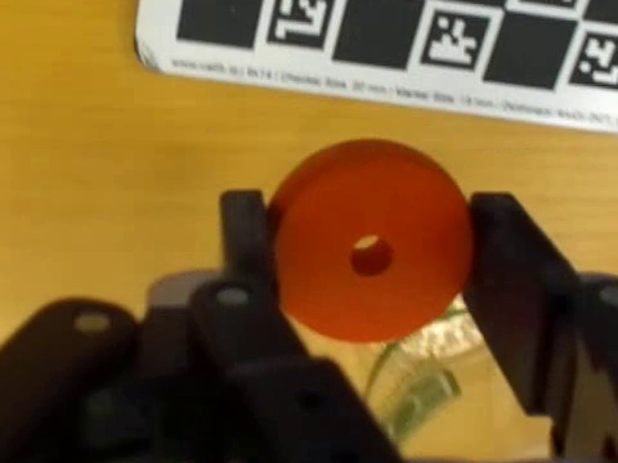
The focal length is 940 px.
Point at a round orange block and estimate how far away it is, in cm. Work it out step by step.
Position in the image: (370, 216)
Edge pixels: (362, 141), (383, 339)
Span in the image = √((383 − 362)² + (339 − 141)²) = 199 px
Actual span ≈ 3.6 cm
Distance from the camera = focal length × actual span / span in the image = 940 × 3.6 / 199 = 17.0 cm
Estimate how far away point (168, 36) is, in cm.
23.5
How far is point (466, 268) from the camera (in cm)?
16.5
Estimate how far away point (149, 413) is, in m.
0.117
